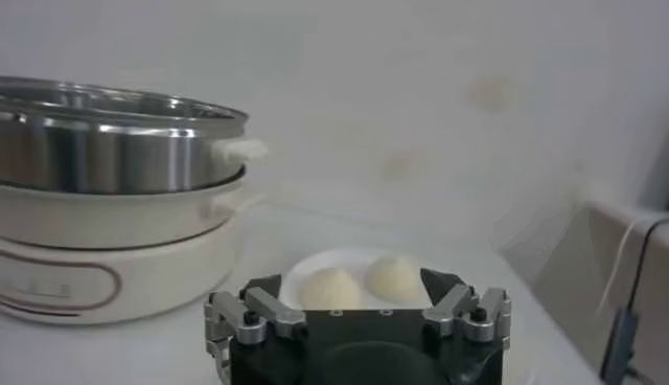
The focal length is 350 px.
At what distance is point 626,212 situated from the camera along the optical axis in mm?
679

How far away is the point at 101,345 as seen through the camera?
0.327m

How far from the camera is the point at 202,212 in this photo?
362 mm

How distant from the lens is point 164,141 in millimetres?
309

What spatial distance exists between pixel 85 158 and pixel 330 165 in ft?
1.651

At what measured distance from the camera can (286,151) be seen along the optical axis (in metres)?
0.749

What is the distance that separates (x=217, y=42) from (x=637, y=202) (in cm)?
92.8

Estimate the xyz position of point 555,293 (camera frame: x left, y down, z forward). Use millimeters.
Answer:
(-483, 209, 755)

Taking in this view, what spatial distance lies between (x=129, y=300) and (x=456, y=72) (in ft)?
2.141

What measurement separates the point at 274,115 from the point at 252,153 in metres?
0.369

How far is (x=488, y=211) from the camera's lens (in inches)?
28.74

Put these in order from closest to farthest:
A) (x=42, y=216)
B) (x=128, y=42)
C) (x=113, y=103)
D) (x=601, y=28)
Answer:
(x=42, y=216), (x=113, y=103), (x=601, y=28), (x=128, y=42)

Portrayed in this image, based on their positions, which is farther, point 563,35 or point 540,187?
point 540,187

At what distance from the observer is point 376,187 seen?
0.744 m

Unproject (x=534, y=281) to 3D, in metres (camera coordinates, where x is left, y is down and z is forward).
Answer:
(-0.436, 0.183, 0.755)

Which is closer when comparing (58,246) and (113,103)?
(58,246)

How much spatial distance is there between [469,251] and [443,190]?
0.150 meters

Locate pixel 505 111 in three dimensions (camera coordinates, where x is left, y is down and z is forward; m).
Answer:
(-0.334, -0.173, 0.679)

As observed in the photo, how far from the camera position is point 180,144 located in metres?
0.319

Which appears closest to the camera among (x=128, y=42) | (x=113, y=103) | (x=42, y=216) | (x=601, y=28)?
(x=42, y=216)

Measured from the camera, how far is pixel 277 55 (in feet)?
2.357

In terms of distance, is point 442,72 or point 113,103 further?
point 442,72

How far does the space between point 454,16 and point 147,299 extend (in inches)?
26.85
